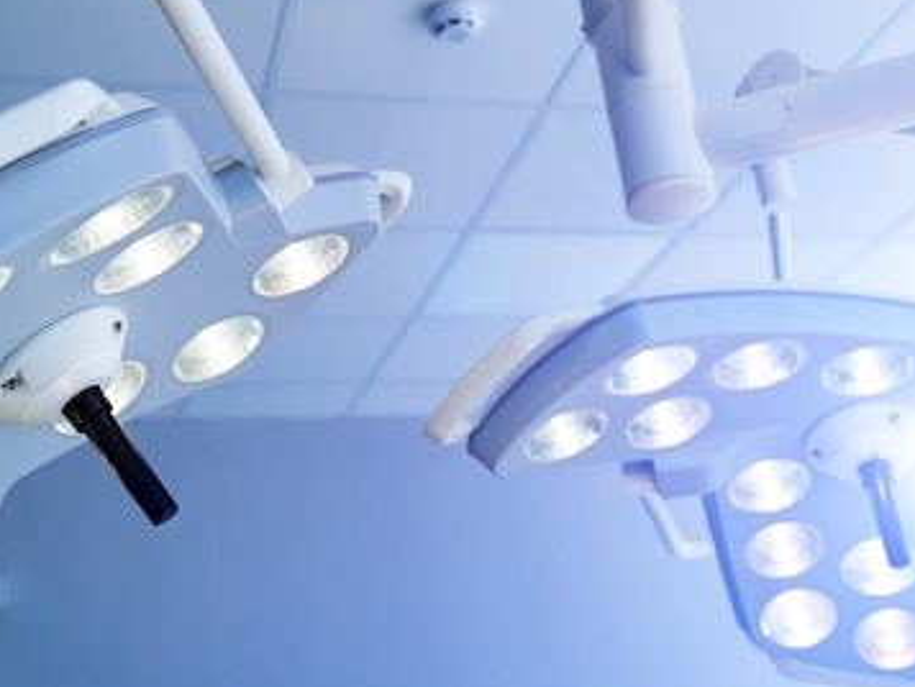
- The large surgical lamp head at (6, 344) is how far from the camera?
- approximately 109.7 centimetres
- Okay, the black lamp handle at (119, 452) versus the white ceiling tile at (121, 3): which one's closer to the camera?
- the black lamp handle
